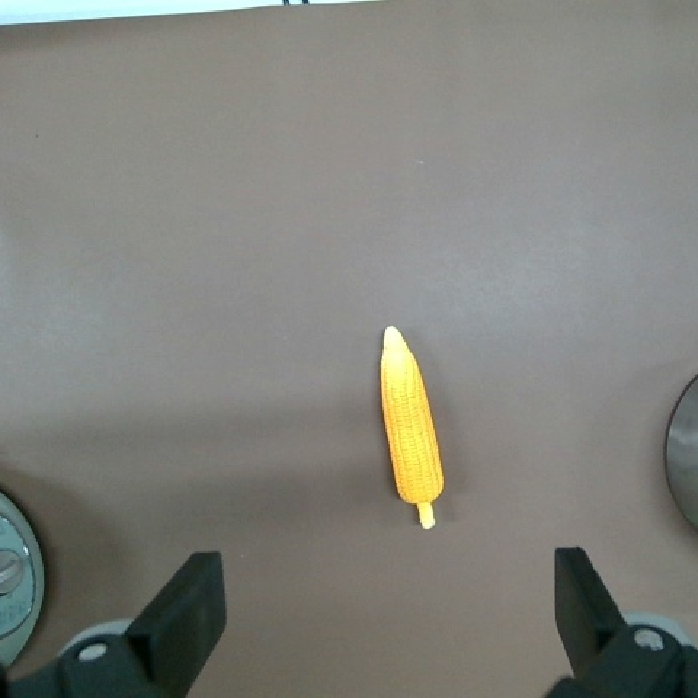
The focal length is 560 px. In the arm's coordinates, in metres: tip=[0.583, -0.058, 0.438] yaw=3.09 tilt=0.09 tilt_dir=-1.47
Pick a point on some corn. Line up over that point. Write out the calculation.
Corn: pixel (406, 413)
Going straight down, the gripper lands at: (419, 402)
Offset right in the picture ≈ -0.014 m
Offset up in the picture ≈ -0.010 m
Picture right, in the arm's axes = (cos(yaw), sin(yaw)) = (cos(3.09), sin(3.09)) = (-0.999, 0.052)
Picture up, in the arm's axes = (-sin(yaw), cos(yaw)) = (-0.052, -0.999)
Move = offset right × picture right + offset up × picture up = -0.014 × (-0.999, 0.052) + (-0.010) × (-0.052, -0.999) = (0.015, 0.009) m
Goal = tip + move = (0.583, -0.058) + (0.015, 0.009) = (0.598, -0.049) m
Length of the move = √(0.015² + 0.009²) = 0.017 m
Lined up before the move (within 0.02 m)? 0.017 < 0.02, so yes
